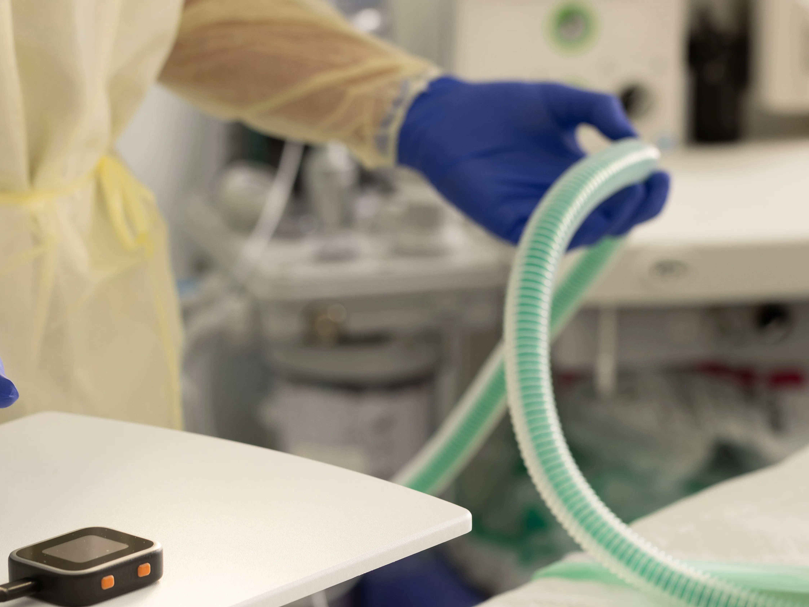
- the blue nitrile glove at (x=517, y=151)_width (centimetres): 11.2
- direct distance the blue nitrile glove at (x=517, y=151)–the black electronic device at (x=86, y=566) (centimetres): 56.0
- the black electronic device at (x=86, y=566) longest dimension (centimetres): 6.8
